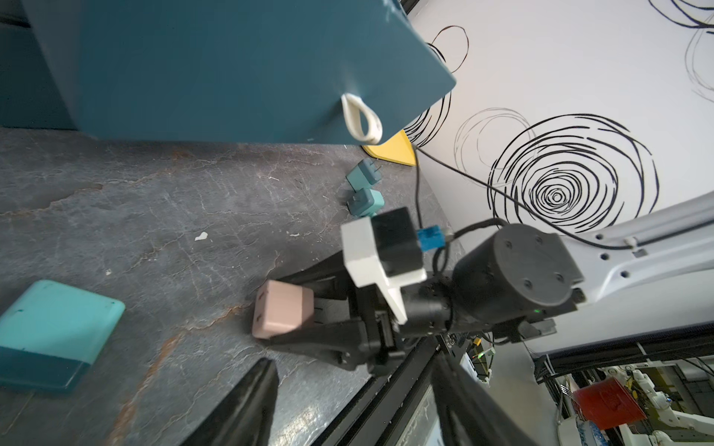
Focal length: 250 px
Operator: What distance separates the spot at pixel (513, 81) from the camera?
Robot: Approx. 25.0 inches
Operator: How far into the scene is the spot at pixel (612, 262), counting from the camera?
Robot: Approx. 8.5 inches
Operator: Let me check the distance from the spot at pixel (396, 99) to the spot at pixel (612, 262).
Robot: Approx. 9.3 inches
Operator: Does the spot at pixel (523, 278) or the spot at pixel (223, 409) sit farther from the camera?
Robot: The spot at pixel (523, 278)
